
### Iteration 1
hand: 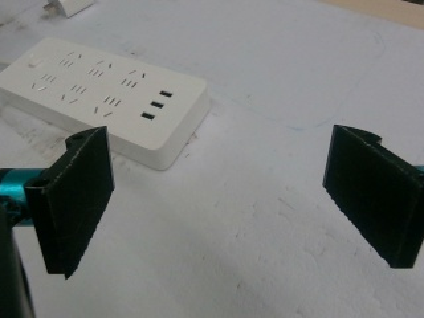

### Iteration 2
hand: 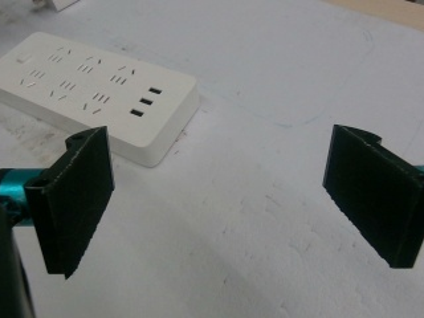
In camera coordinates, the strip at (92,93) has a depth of 10.0 in.
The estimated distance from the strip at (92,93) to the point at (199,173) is 4.8 in.
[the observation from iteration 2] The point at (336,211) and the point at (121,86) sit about 8.1 in from each other.
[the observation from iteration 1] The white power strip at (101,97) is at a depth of 10.0 in.
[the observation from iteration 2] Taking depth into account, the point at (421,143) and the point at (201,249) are 7.7 in apart.
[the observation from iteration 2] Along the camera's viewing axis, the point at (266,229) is 8.1 in out.
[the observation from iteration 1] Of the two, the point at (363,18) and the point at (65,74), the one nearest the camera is the point at (65,74).
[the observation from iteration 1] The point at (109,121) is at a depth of 9.3 in.
